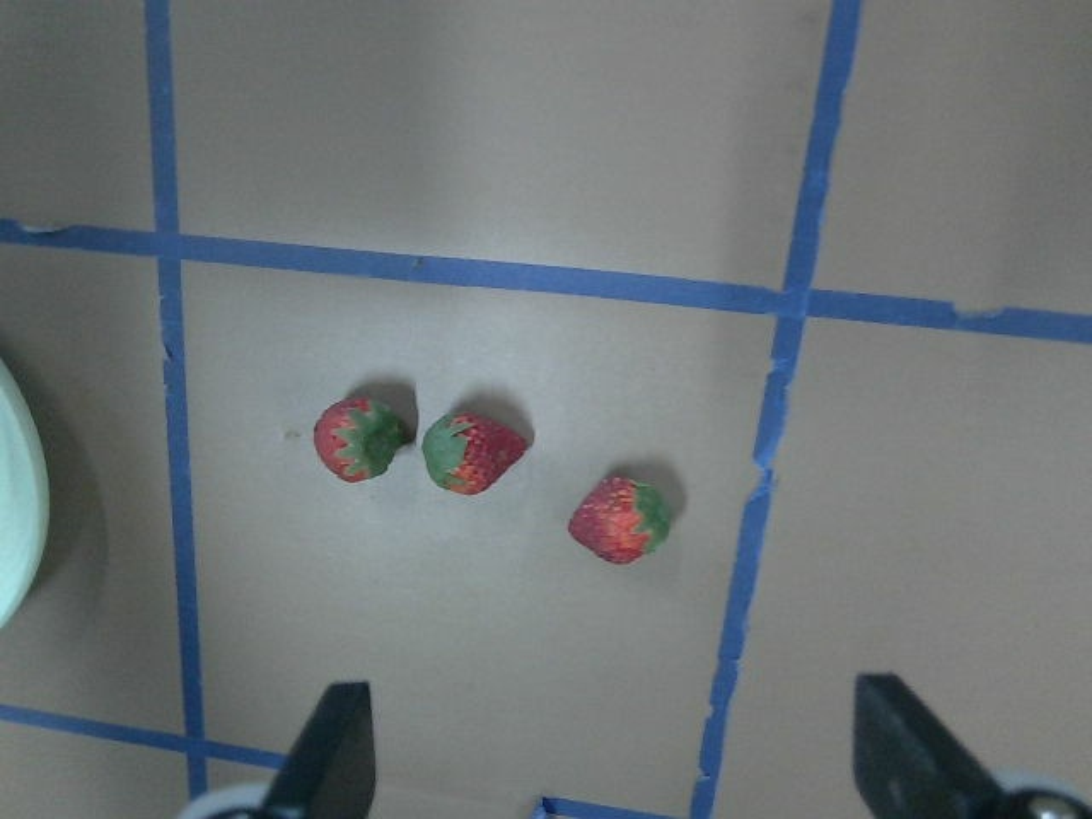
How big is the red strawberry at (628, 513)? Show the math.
True span ≈ 3.2 cm
Endpoints: (595, 551), (653, 486)
Span in the image = sqrt((653 - 595)^2 + (551 - 486)^2) = 87 px
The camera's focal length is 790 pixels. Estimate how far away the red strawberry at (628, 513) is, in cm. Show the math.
Depth = focal length * true span / span in the image = 790 * 3.2 / 87 = 29.1 cm
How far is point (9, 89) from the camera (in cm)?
29.6
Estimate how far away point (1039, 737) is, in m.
0.32
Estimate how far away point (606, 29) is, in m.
0.26
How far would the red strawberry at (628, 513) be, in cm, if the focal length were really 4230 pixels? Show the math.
Depth = focal length * true span / span in the image = 4230 * 3.2 / 87 = 155.6 cm
